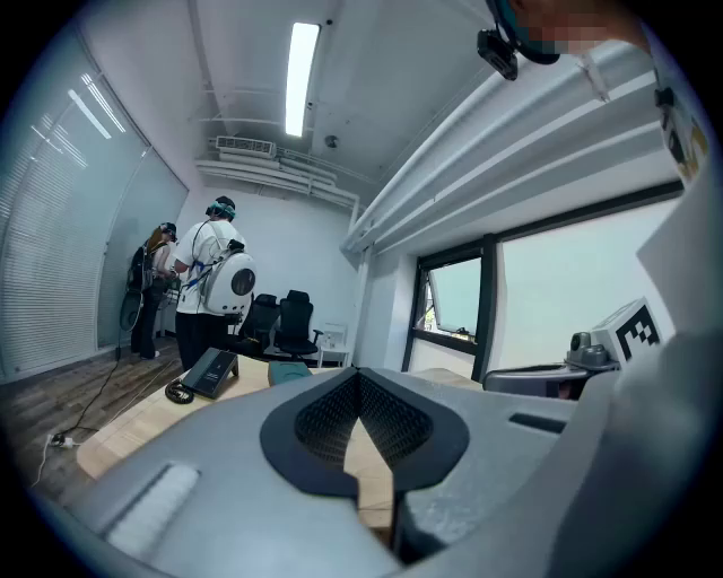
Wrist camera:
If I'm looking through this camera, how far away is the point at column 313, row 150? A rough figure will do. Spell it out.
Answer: Two hundred twenty-one centimetres.
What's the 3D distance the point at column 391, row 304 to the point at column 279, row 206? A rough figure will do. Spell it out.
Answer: Two hundred fifty centimetres.
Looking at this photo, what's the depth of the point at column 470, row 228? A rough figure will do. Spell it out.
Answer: One hundred eighteen centimetres.
